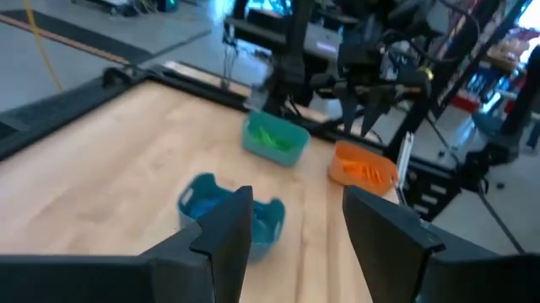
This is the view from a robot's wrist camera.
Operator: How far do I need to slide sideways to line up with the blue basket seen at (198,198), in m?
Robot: Left 0.131 metres
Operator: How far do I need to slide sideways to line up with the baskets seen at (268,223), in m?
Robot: Left 0.017 metres
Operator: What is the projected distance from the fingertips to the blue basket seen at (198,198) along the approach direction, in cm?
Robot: 29.8 centimetres
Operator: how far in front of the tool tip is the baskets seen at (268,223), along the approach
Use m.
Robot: 0.298 metres
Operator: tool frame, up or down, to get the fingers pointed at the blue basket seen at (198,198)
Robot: Down
